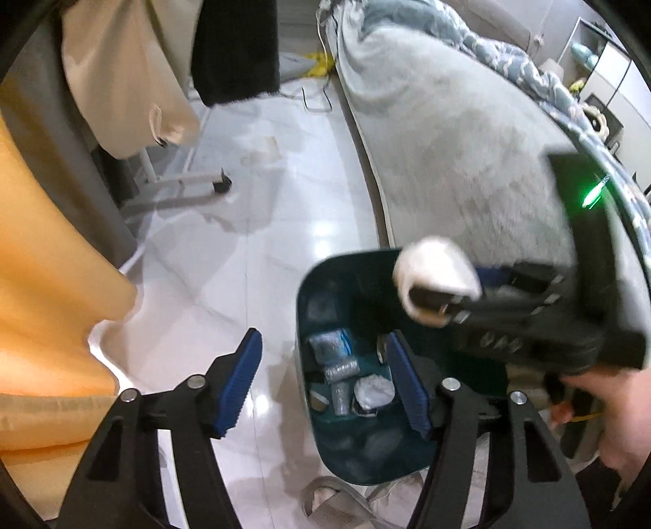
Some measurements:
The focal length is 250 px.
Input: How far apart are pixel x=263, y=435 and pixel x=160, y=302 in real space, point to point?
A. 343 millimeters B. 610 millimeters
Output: A.
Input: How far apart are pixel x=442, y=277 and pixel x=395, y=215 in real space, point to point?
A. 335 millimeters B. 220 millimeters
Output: A.
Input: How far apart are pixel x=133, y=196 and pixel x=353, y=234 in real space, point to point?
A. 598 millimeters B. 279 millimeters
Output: A.
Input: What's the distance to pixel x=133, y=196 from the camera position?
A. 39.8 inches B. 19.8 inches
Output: B.
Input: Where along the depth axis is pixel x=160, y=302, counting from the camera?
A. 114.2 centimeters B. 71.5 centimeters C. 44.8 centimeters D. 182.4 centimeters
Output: C.
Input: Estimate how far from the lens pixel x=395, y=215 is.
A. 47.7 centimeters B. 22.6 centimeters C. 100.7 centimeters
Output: A.
